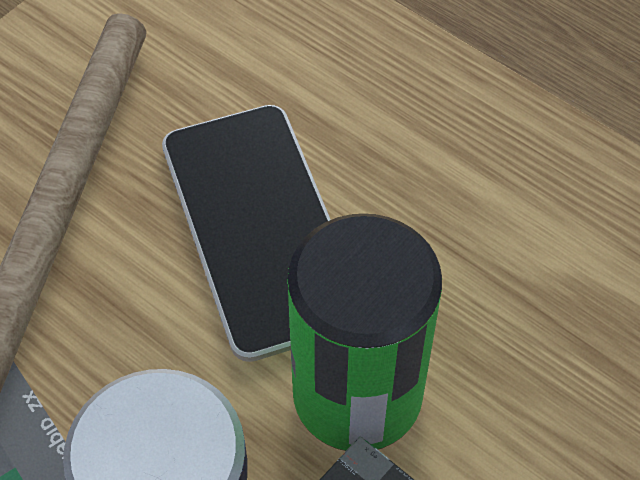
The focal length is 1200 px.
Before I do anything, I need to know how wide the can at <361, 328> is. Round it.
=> 6 centimetres
